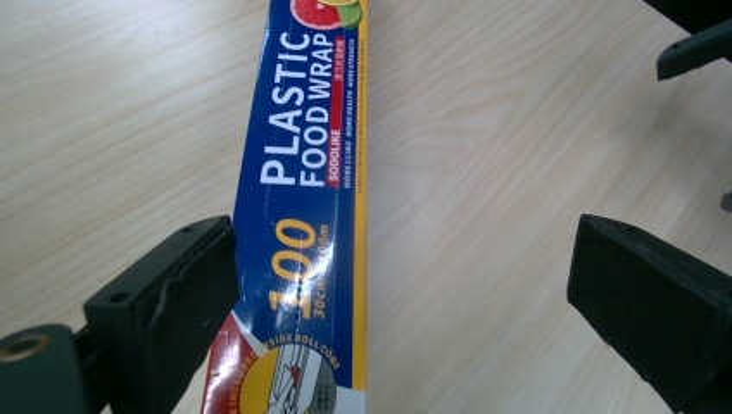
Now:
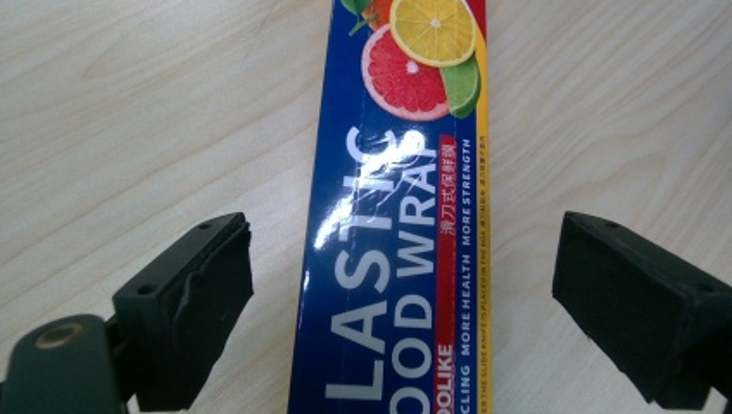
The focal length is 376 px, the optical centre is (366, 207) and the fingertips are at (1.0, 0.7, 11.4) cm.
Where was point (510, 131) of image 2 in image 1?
[409, 75]
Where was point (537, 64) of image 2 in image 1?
[428, 38]
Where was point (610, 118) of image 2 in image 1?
[483, 68]
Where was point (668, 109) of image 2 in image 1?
[527, 63]
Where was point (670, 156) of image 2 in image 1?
[528, 90]
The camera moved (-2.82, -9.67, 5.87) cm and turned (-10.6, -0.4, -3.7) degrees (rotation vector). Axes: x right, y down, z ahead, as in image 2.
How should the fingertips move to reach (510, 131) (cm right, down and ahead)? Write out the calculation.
In image 1: (409, 75)
Lens distortion: small
With the camera's turn undone = (409, 75) rotated by (10.6, 0.4, 3.7) degrees = (427, -6)
Shift in y = -6 - 131 = -137 px
Pixels from centre = -6 - 207 = -213 px
Depth = (focal length · move down - pixels from centre · move ahead) / shift = (376 · (-9.67) - (-213) · 5.87) / (-137) = (-3635.92 - (-1250.31)) / (-137) = -2385.61 / (-137) = 17.4 cm
Right of the camera = (x - centre x) · depth / focal length = (510 - 366) · 17.4 / 376 = 6.7 cm
Down from the camera = (y - centre y) · depth / focal length = (131 - 207) · 17.4 / 376 = -3.5 cm
Offset = (right, down, depth) - fingertips = (6.7, -3.5, 17.4) - (1.0, 0.7, 11.4) = (5.7, -4.2, 6.0) cm
Between the fingers? no
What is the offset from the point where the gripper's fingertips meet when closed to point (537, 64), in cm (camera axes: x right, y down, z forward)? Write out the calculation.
In image 1: (428, 38)
Lens distortion: small
With the camera's turn undone = (428, 38) rotated by (10.6, 0.4, 3.7) degrees = (452, -49)
Shift in y = -49 - 64 = -113 px
Pixels from centre = -49 - 207 = -256 px
Depth = (focal length · move down - pixels from centre · move ahead) / shift = (376 · (-9.67) - (-256) · 5.87) / (-113) = (-3635.92 - (-1502.72)) / (-113) = -2133.2 / (-113) = 18.9 cm
Right of the camera = (x - centre x) · depth / focal length = (537 - 366) · 18.9 / 376 = 8.6 cm
Down from the camera = (y - centre y) · depth / focal length = (64 - 207) · 18.9 / 376 = -7.2 cm
Offset = (right, down, depth) - fingertips = (8.6, -7.2, 18.9) - (1.0, 0.7, 11.4) = (7.6, -7.9, 7.5) cm
Between the fingers? no
